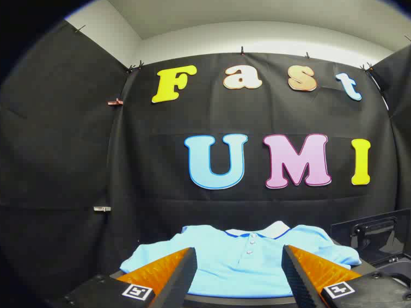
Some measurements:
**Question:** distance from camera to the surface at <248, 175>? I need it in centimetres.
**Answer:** 85.4 cm

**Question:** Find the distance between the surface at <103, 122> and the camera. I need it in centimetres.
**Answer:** 95.9 cm

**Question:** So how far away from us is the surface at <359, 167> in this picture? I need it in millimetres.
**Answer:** 725 mm

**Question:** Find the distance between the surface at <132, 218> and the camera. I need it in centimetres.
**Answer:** 88.7 cm

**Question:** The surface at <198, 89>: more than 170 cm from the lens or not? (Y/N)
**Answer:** N

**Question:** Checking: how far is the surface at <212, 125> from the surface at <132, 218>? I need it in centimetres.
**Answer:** 73.5 cm

